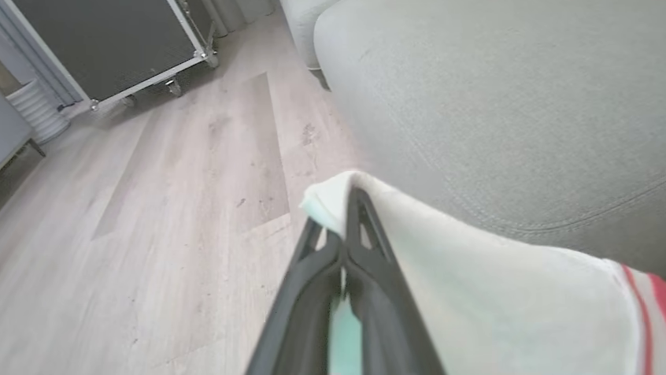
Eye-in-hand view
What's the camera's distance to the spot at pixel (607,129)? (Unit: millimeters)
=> 398
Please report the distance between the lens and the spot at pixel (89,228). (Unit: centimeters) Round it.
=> 141
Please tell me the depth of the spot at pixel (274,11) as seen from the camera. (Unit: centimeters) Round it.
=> 299
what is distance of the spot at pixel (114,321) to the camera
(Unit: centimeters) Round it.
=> 99
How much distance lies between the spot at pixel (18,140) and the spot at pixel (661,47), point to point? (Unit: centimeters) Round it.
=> 268
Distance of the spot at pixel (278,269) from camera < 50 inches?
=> yes
